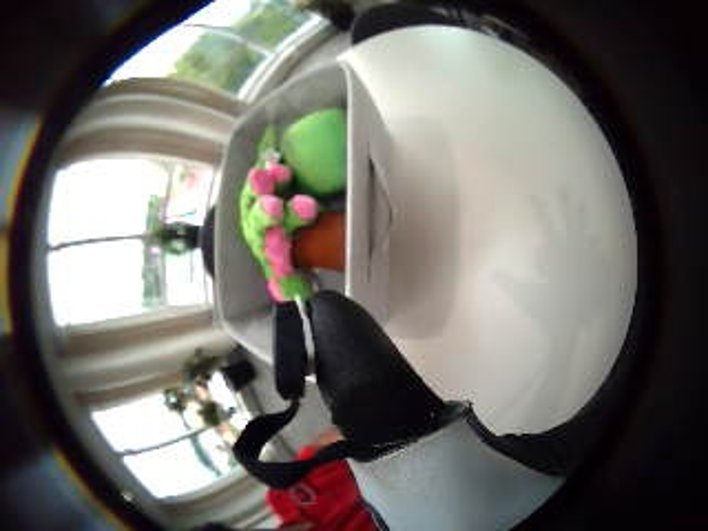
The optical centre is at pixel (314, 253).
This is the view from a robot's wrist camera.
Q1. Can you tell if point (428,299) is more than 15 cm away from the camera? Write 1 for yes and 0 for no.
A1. 1

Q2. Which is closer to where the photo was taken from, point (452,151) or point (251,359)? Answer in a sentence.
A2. Of point (452,151) and point (251,359), the shallower in depth is point (452,151).

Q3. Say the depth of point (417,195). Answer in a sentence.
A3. The camera sees point (417,195) at a depth of 21.9 cm.

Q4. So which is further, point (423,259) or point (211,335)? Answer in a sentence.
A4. Given point (423,259) and point (211,335), the farther one from the lens is point (211,335).

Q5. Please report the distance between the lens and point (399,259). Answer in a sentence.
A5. Point (399,259) appears at a camera distance of 23.9 cm.

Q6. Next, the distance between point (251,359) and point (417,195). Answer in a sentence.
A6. Going straight from point (251,359) to point (417,195) covers 186.6 cm.

